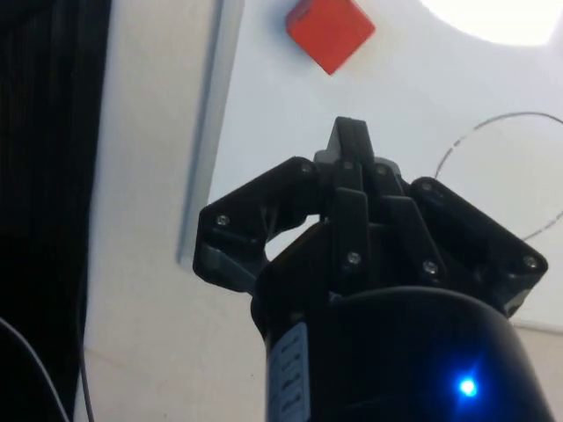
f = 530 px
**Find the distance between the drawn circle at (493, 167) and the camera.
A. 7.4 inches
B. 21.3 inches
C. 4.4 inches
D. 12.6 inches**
B

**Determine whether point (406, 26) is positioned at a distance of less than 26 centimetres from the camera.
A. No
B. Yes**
A

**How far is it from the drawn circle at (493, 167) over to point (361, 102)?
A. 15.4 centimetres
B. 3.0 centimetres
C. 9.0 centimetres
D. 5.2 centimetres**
A

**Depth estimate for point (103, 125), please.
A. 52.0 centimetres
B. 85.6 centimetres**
A

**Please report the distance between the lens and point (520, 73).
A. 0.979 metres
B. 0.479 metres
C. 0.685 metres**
B

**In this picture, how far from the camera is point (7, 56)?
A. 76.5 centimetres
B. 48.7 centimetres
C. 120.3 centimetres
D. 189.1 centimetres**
C

